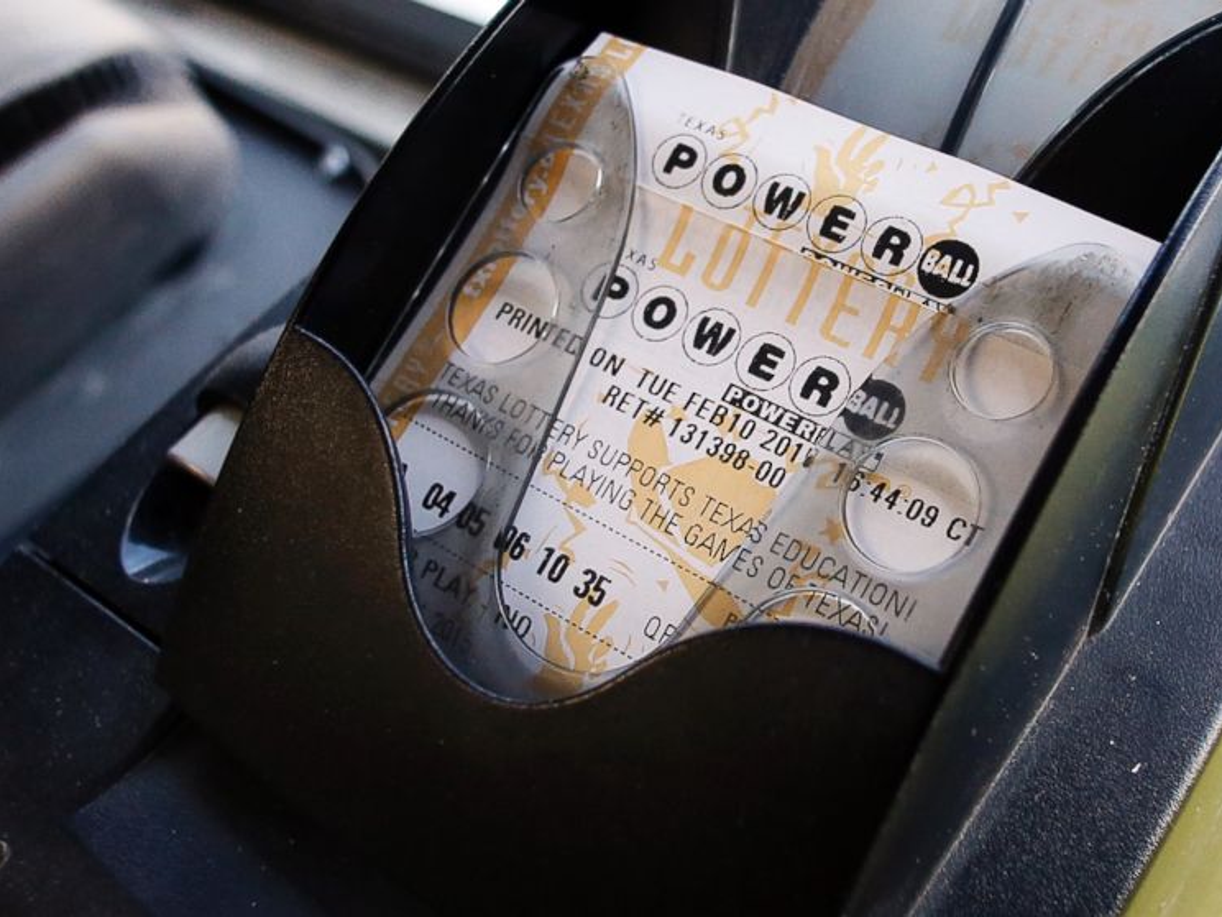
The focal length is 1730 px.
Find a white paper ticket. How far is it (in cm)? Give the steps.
Position in the image: (743, 385)
Edges: (414, 536), (1117, 227)
Size in pixels = sqrt((1117 - 414)^2 + (536 - 227)^2) = 768 px
Physical size: about 10.3 cm
Distance from the camera = focal length * physical size / size in pixels = 1730 * 10.3 / 768 = 23.2 cm
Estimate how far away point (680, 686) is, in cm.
20.9
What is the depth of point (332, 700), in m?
0.225
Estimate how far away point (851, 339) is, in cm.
22.9
